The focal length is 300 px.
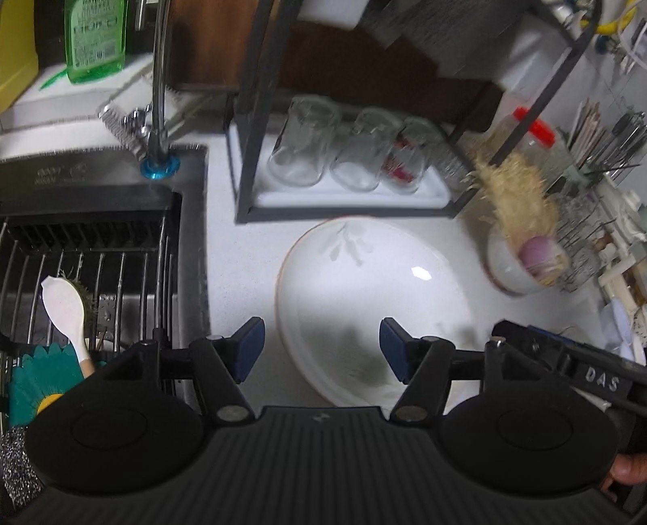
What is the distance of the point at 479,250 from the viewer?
1.240ft

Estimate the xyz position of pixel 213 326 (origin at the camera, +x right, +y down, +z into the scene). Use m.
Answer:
(-0.083, 0.054, 0.215)

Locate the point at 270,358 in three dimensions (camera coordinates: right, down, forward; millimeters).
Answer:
(-40, 78, 216)

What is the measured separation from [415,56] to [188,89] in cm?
22.5

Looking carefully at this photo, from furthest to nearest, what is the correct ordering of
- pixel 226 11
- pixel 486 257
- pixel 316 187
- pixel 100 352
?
pixel 486 257
pixel 316 187
pixel 100 352
pixel 226 11

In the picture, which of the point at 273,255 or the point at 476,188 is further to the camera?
the point at 476,188

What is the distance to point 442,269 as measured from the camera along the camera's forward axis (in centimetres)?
28.2

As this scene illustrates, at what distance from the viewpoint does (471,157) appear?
0.344m

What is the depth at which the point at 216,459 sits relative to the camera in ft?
0.146

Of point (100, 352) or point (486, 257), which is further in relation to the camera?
point (486, 257)

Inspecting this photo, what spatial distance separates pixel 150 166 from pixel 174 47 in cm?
12.7

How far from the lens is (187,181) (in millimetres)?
283

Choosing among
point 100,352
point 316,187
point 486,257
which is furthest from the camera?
point 486,257

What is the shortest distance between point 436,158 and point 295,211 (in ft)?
0.650

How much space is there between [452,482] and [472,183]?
36.1 centimetres

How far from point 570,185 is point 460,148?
0.275m

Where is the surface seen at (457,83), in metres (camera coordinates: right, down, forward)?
(0.155, -0.198, 0.285)

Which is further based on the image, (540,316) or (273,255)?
(540,316)

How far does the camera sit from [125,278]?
29.3cm

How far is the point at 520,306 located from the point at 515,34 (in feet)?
1.093

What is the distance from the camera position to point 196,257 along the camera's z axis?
241 millimetres

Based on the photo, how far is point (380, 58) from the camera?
0.814 feet

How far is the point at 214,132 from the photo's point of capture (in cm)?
33.8
